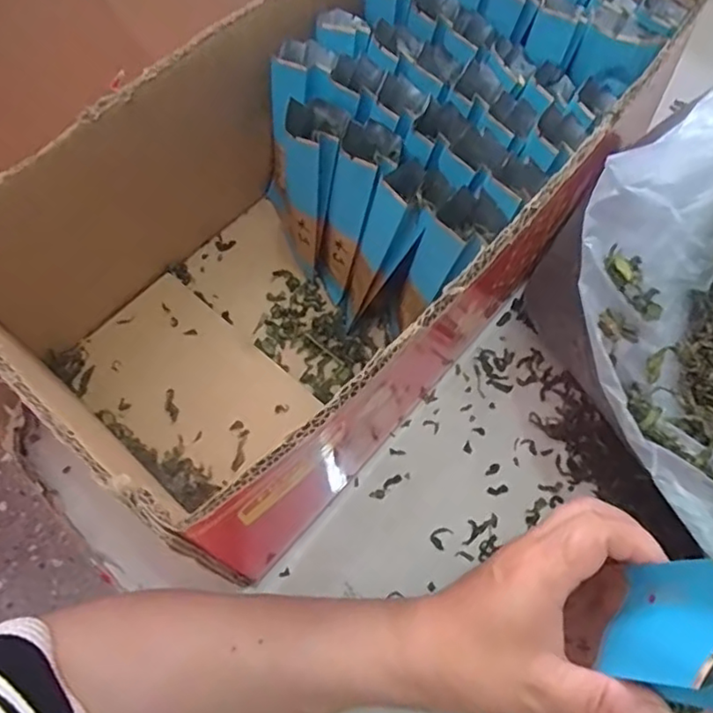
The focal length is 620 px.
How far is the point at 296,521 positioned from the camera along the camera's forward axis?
0.383m

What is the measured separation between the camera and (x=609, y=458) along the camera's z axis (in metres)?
0.384

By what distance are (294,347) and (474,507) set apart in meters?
0.165

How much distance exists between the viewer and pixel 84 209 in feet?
1.408

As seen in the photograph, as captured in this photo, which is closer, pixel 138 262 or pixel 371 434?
pixel 371 434

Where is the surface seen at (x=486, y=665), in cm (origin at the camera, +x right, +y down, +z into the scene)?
(5.6, 13.1, 26.6)

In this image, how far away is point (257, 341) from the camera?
443 millimetres

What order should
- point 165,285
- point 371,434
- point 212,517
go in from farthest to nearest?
point 165,285
point 371,434
point 212,517

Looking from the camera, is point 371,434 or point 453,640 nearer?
point 453,640

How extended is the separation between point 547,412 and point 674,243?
14.4cm

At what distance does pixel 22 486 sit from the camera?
1097 mm

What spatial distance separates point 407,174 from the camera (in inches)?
14.35

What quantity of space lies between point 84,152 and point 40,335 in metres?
0.173

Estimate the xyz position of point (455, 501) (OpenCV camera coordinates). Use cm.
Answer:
(6.2, 8.9, 38.4)

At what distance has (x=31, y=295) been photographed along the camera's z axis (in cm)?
45.6

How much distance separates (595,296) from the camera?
0.311 meters

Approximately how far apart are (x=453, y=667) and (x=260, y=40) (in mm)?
402

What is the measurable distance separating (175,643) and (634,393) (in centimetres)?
25.1

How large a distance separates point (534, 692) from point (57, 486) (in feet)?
1.042

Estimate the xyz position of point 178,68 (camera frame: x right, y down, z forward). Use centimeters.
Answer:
(-11.2, -18.3, 39.3)

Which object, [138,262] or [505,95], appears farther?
[138,262]

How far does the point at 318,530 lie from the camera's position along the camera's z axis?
38.5cm

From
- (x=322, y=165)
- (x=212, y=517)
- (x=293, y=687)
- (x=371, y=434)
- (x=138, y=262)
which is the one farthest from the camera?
(x=138, y=262)
